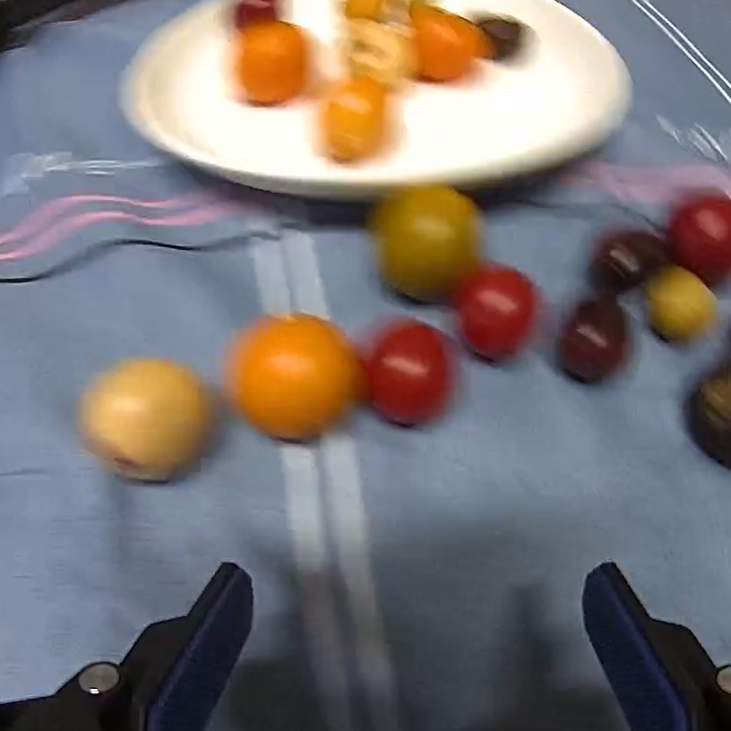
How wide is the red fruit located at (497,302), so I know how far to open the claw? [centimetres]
About 3.0 centimetres
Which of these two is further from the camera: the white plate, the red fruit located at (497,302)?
The white plate
